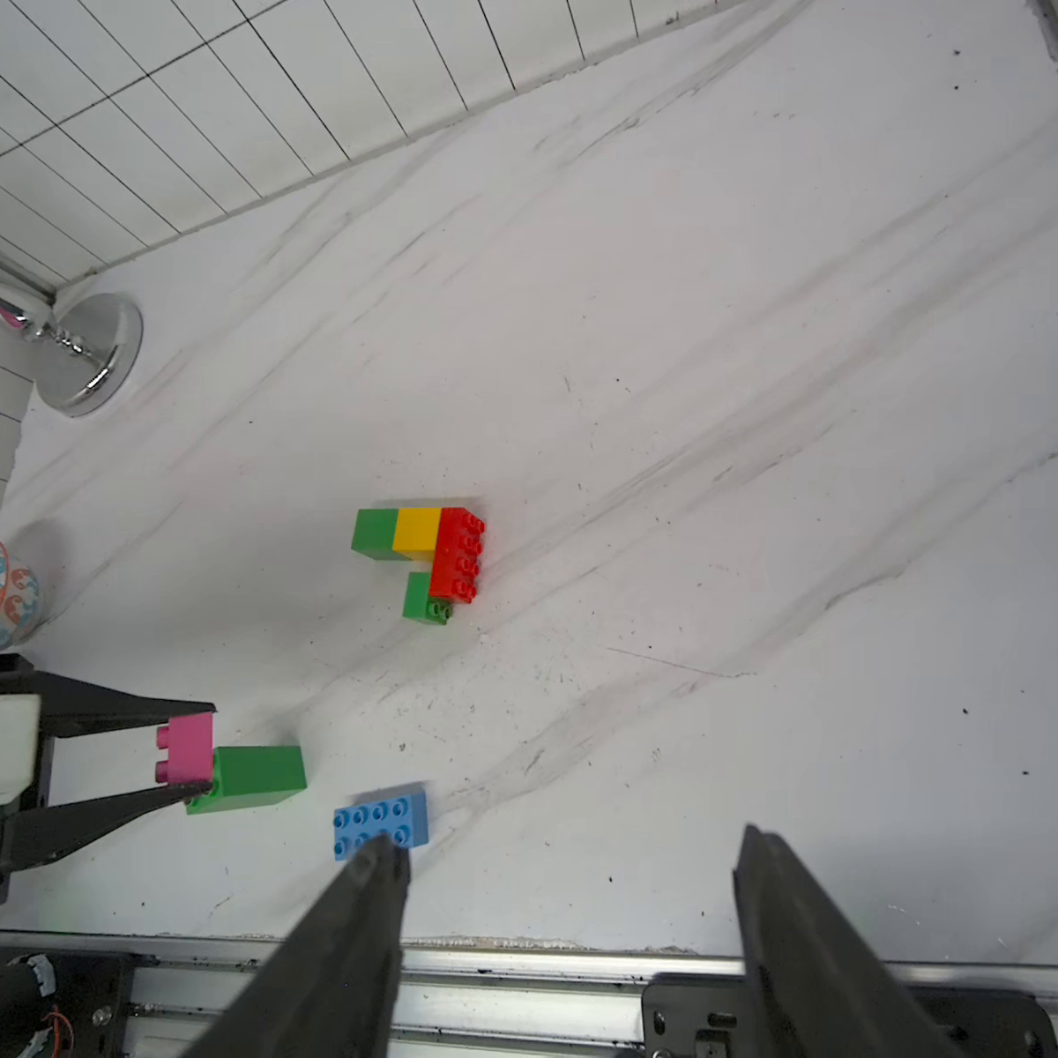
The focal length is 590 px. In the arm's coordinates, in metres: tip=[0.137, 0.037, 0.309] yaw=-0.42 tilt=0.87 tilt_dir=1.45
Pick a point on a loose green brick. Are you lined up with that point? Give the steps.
Loose green brick: pixel (254, 778)
Where the gripper would land, going straight down: (735, 797)
Gap right in the image ~ -0.322 m
Gap up in the image ~ 0.006 m
Image right, in the arm's axes = (cos(yaw), sin(yaw)) = (cos(-0.42), sin(-0.42)) = (0.913, -0.408)
Image up, in the arm's axes = (-sin(yaw), cos(yaw)) = (0.408, 0.913)
Move = gap right * image right + gap up * image up = -0.322 * (0.913, -0.408) + 0.006 * (0.408, 0.913) = (-0.292, 0.137) m
New position = tip + move = (0.137, 0.037) + (-0.292, 0.137) = (-0.155, 0.174) m
Length of the move = sqrt((-0.292)**2 + 0.137**2) = 0.323 m
Lined up (within 0.02 m)? 0.323 >= 0.02, so no
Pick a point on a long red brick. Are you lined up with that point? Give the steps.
Long red brick: pixel (457, 553)
Where the gripper would land, going straight down: (735, 797)
Gap right in the image ~ -0.183 m
Gap up in the image ~ 0.152 m
Image right, in the arm's axes = (cos(yaw), sin(yaw)) = (cos(-0.42), sin(-0.42)) = (0.913, -0.408)
Image up, in the arm's axes = (-sin(yaw), cos(yaw)) = (0.408, 0.913)
Move = gap right * image right + gap up * image up = -0.183 * (0.913, -0.408) + 0.152 * (0.408, 0.913) = (-0.105, 0.213) m
New position = tip + move = (0.137, 0.037) + (-0.105, 0.213) = (0.032, 0.250) m
Length of the move = sqrt((-0.105)**2 + 0.213**2) = 0.237 m
Lined up (within 0.02 m)? 0.237 >= 0.02, so no
